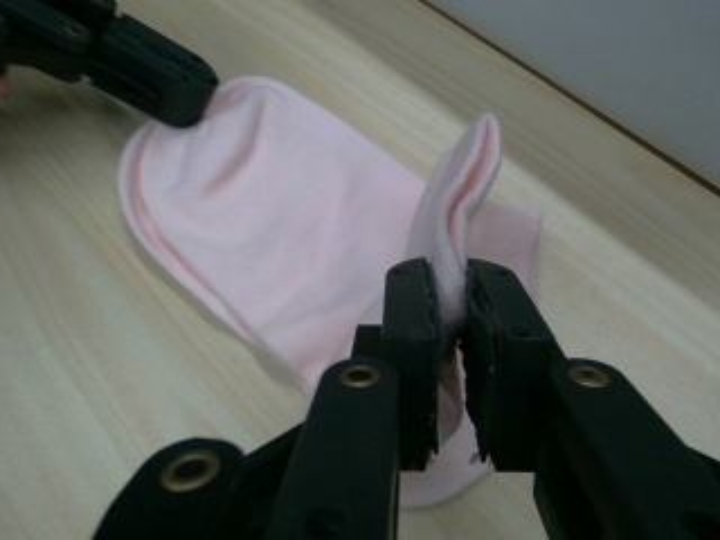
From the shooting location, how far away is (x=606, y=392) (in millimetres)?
62

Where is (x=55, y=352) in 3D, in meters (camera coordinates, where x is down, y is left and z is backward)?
(0.027, 0.101, -0.172)

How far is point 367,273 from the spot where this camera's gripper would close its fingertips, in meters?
0.059

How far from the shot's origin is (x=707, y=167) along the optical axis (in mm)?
164

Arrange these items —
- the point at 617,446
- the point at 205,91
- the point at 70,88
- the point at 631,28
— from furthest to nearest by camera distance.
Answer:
the point at 70,88 → the point at 205,91 → the point at 631,28 → the point at 617,446

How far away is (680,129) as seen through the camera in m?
0.162

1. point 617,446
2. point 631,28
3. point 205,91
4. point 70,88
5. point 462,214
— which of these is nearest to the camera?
point 617,446

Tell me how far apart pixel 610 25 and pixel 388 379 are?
156 millimetres

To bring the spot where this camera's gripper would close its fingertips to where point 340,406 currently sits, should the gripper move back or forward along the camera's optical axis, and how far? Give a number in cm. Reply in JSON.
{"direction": "back", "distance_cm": 4.8}

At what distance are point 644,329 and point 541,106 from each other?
10.2 centimetres

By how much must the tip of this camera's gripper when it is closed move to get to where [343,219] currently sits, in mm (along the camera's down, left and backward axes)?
(-25, 25, -67)

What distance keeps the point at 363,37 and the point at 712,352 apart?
0.195 metres

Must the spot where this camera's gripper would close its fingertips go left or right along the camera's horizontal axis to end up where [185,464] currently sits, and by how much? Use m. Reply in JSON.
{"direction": "left", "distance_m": 0.039}

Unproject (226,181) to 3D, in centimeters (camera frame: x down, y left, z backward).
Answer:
(-3.3, 4.9, -18.7)

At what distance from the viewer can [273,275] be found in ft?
0.558

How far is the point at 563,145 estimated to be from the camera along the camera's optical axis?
189 millimetres

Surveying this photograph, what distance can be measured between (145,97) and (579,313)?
0.175 metres

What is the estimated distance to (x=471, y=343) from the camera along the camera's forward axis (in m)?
0.085

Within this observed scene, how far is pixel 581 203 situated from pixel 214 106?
0.149 metres

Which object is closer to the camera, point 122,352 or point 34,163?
point 122,352

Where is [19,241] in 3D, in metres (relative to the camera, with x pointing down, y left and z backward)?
(-0.011, 0.128, -0.196)

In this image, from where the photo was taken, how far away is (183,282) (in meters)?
0.174

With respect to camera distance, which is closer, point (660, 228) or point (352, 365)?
point (352, 365)

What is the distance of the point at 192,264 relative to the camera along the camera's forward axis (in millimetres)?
174

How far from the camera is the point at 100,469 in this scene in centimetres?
15.2

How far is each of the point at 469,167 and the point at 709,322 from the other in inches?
4.27

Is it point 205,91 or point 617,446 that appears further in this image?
point 205,91
